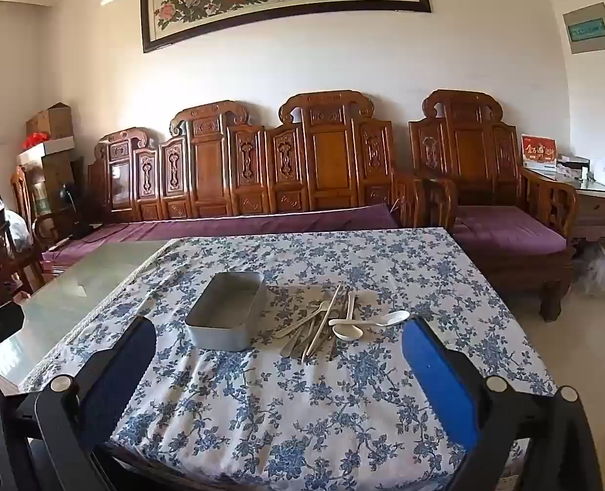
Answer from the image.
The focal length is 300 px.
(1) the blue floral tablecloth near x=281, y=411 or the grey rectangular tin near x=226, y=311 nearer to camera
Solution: the blue floral tablecloth
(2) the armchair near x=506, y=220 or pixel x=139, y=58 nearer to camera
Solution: the armchair near x=506, y=220
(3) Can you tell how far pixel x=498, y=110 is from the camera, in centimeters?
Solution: 136.3 cm
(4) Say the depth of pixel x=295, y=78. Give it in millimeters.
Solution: 1518 mm
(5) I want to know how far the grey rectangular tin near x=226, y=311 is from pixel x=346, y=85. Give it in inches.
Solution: 55.7 in
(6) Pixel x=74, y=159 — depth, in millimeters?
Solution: 1820 mm
